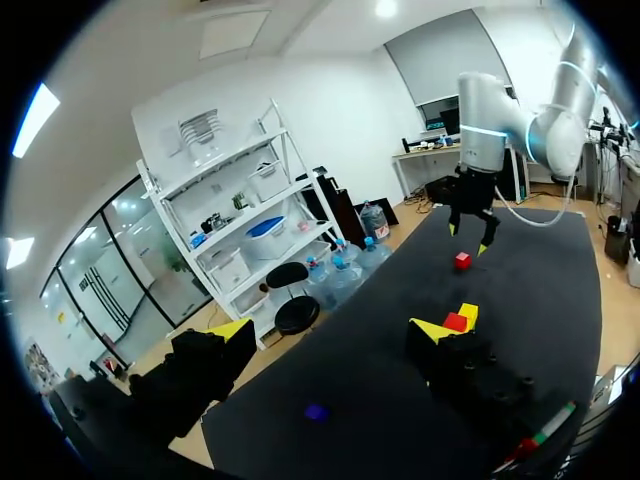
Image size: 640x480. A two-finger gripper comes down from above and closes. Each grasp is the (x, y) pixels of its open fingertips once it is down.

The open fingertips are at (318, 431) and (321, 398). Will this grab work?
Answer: Yes

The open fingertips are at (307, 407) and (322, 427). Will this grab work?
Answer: Yes

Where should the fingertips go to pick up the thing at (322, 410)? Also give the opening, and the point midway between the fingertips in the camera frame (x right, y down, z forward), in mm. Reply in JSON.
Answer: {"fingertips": [[311, 424], [326, 403]], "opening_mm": 55, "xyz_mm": [-21, 324, 305]}

